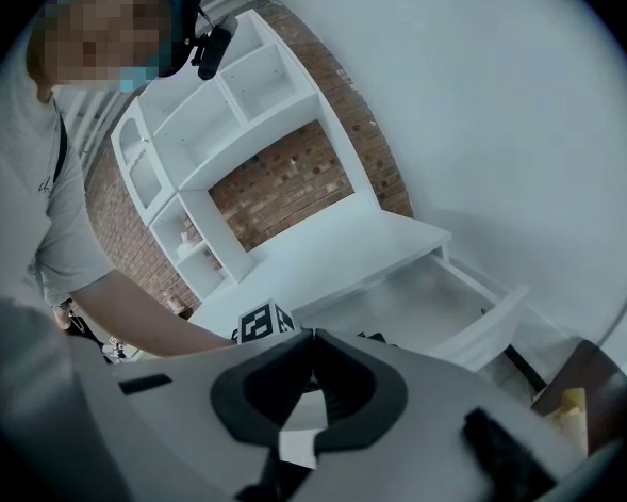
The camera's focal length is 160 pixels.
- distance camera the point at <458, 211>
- roughly 20.9 in
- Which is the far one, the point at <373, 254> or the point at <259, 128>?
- the point at <259, 128>
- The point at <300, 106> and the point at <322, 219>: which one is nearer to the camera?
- the point at <300, 106>
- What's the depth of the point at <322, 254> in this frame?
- roughly 20.2 in
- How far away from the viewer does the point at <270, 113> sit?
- roughly 18.6 in
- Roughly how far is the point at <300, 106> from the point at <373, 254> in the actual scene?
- roughly 24.0 in
